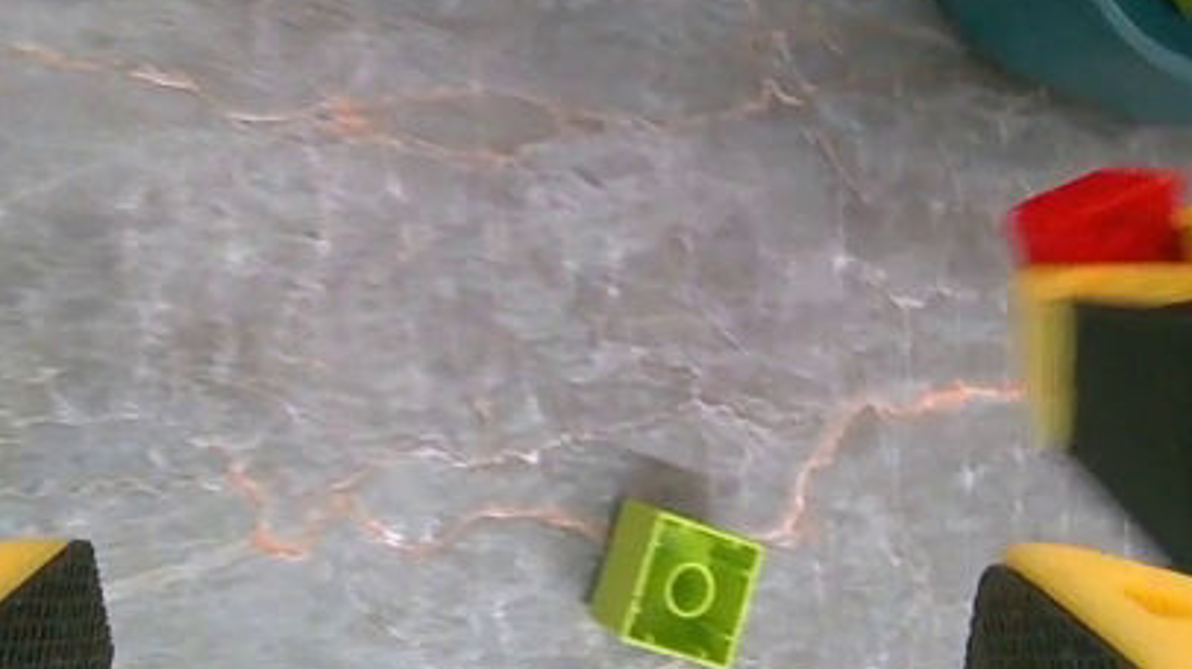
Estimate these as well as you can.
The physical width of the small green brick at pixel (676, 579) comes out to 3.7cm.
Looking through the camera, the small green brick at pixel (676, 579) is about 28.8cm away.
